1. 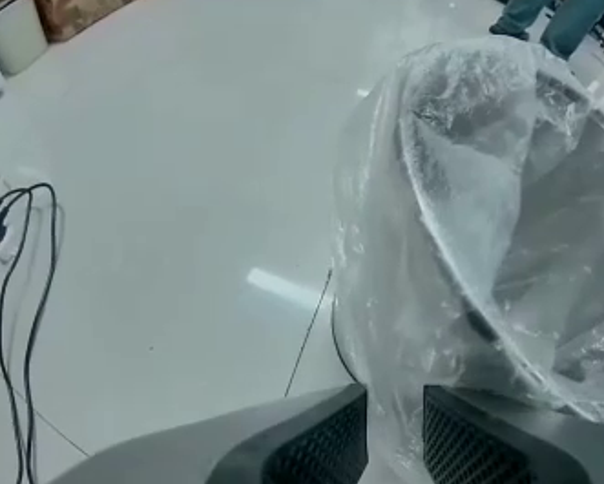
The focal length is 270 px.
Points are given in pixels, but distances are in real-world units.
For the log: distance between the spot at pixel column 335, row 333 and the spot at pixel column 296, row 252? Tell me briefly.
~12.8cm

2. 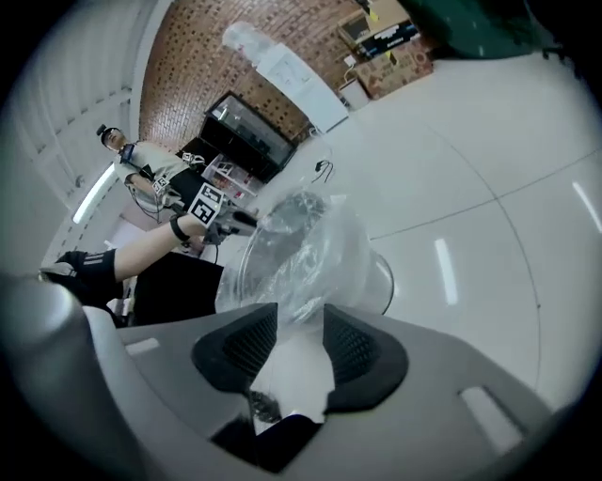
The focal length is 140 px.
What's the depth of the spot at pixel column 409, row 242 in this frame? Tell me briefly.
It's about 34.2cm away.

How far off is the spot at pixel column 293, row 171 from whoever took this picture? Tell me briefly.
It's about 130.3cm away.

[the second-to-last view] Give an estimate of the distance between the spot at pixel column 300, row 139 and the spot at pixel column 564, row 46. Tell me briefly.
I'd say 119.0cm.

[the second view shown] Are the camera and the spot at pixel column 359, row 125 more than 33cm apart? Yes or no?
Yes.

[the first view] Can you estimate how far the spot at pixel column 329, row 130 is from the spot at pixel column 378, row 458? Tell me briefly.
It's about 55.2cm.

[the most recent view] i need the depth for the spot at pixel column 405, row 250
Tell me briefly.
34.2cm.

